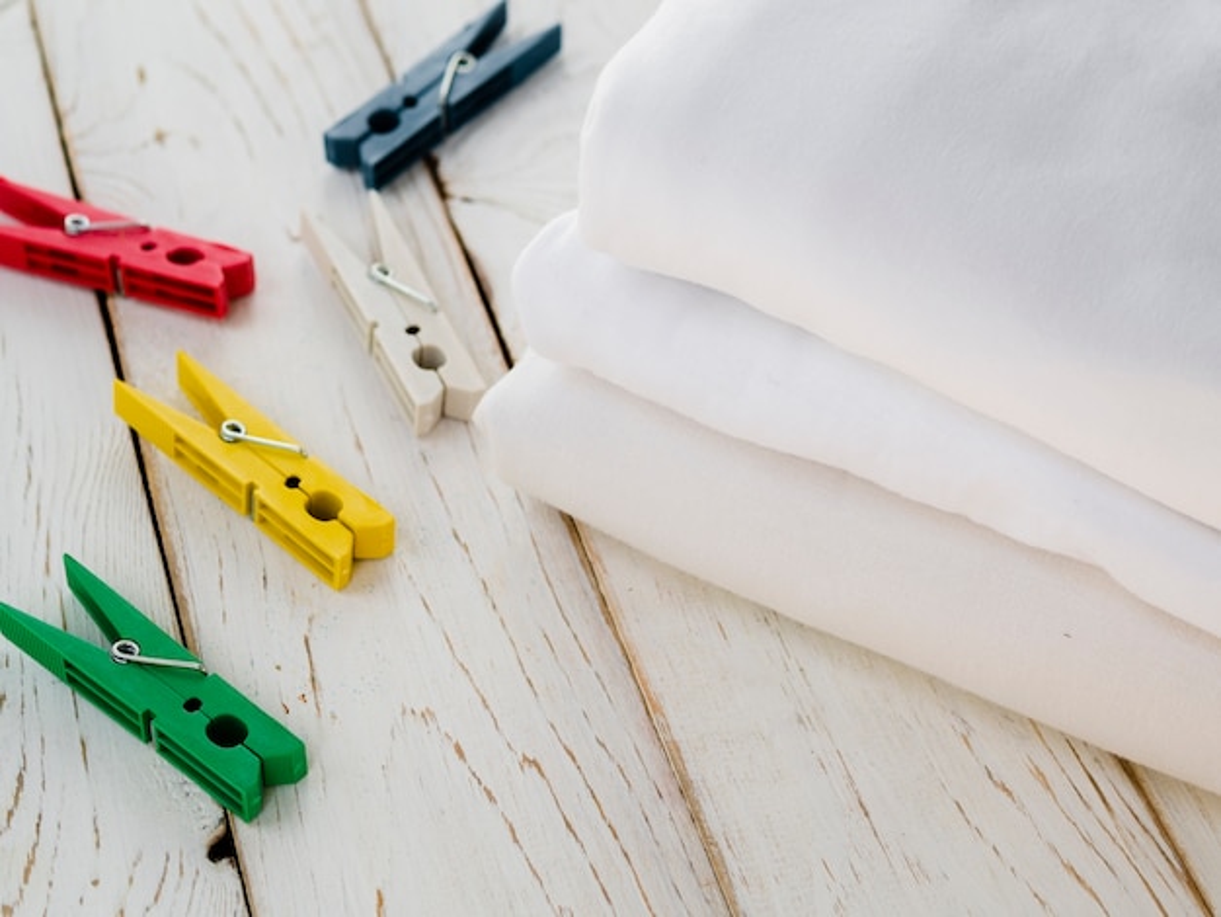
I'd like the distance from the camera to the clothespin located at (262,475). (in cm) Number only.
53.9
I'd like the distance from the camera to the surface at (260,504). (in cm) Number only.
53.6
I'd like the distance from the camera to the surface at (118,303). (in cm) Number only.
58.3
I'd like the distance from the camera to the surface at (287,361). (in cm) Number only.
57.4
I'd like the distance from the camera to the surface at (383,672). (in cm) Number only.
52.1
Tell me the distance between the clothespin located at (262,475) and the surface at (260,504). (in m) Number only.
0.007
